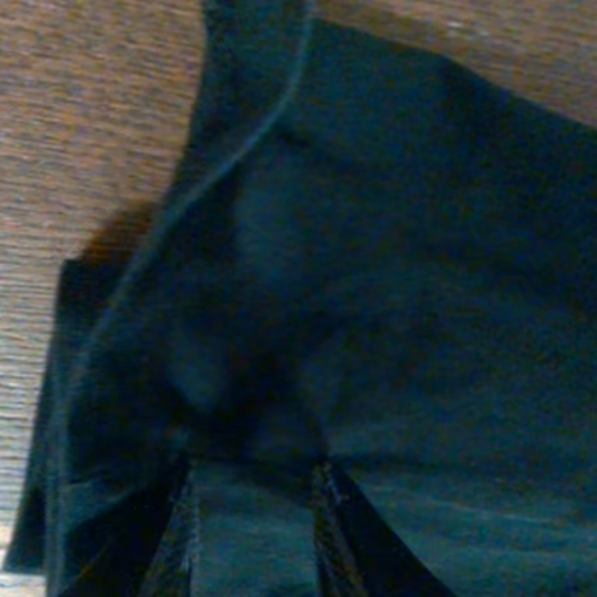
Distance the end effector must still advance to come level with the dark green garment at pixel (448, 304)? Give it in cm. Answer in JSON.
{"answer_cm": 2.9}

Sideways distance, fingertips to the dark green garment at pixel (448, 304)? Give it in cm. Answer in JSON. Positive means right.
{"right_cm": 4.0}

